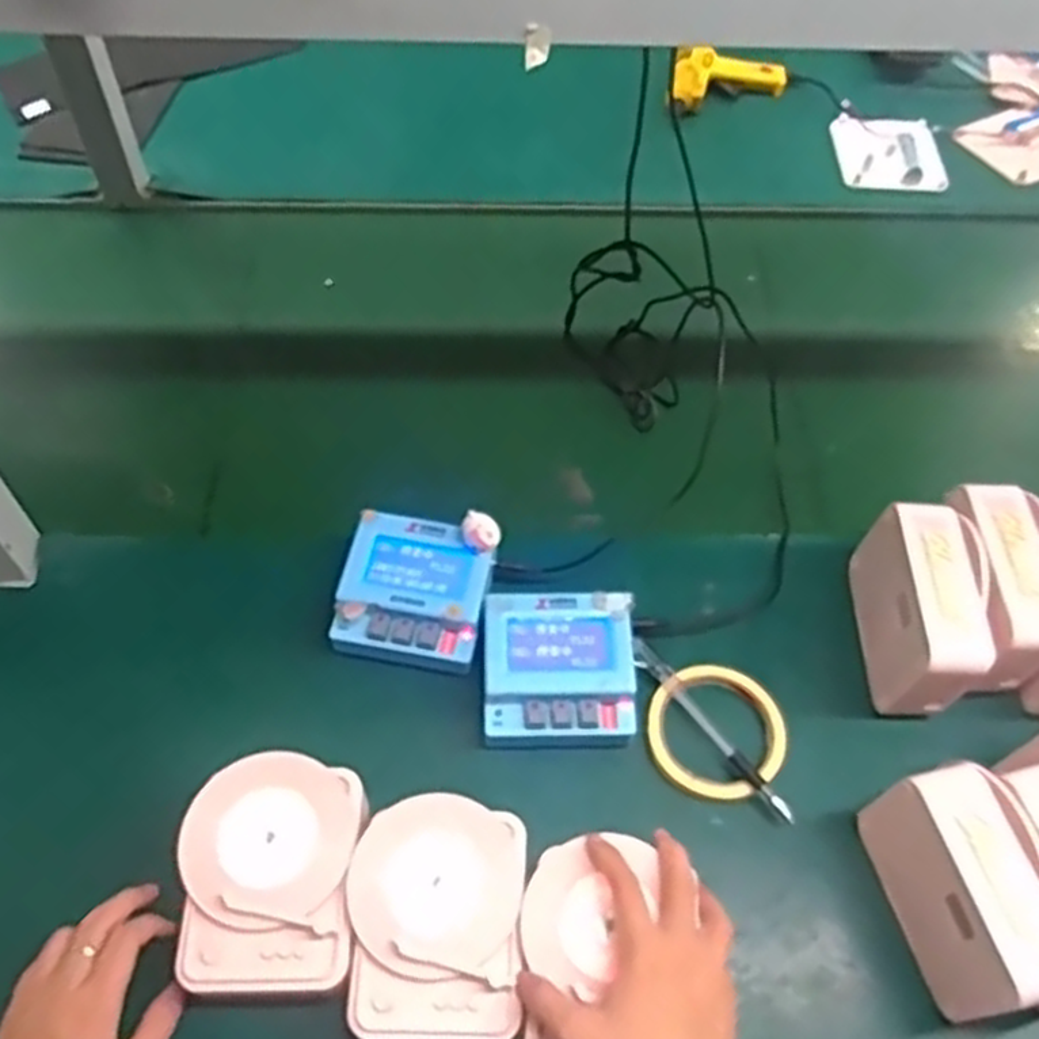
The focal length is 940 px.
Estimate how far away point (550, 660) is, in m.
0.627
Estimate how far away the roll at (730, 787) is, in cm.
64.9
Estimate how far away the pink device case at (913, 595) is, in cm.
65.2
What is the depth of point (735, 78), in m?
1.045
